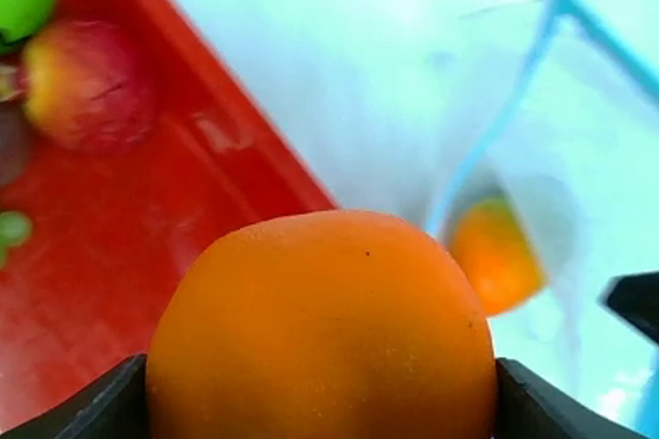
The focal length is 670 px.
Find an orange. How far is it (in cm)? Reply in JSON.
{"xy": [322, 387], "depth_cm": 11.5}
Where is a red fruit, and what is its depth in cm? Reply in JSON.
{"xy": [80, 80], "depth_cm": 30.1}
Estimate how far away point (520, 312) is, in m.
0.460
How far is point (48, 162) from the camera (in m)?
0.356
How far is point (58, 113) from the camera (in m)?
0.306
